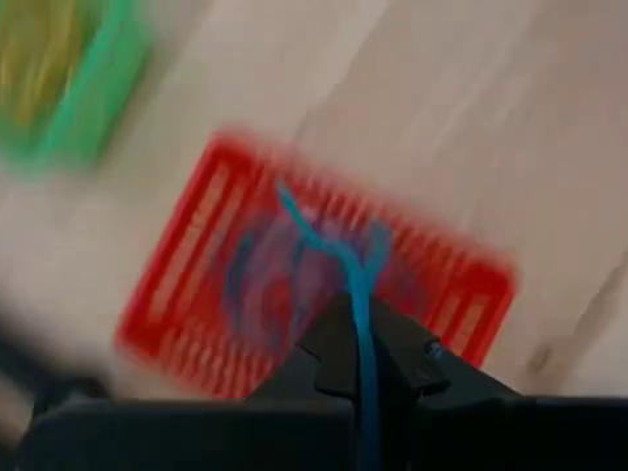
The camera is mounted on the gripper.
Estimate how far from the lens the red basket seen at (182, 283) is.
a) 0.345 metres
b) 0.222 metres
b
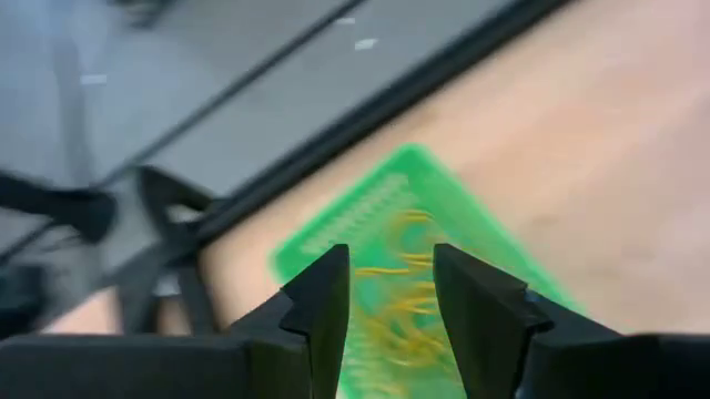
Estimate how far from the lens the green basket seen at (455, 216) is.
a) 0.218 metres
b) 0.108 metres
a
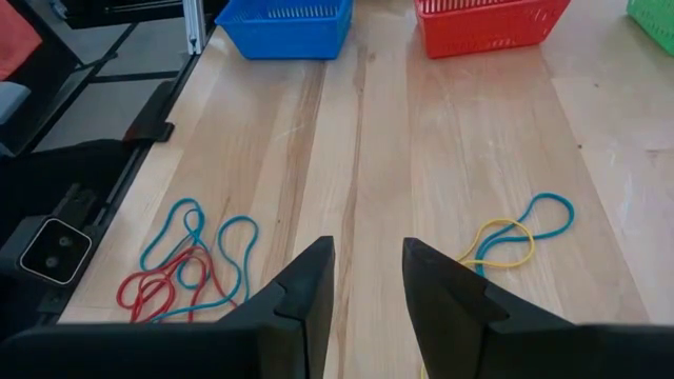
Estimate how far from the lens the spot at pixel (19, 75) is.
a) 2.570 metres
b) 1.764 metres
b
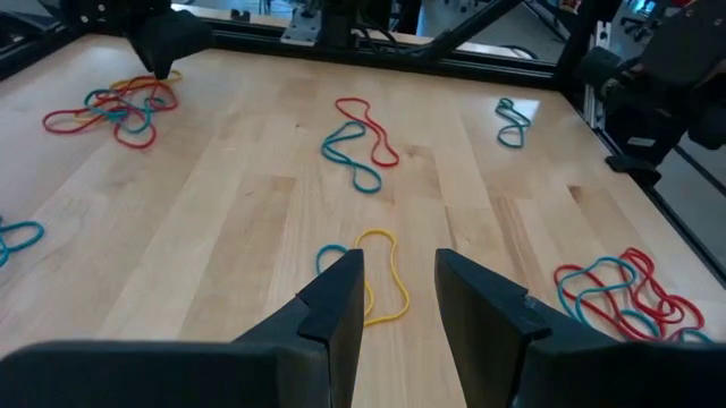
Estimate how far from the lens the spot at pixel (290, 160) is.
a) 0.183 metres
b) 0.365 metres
b
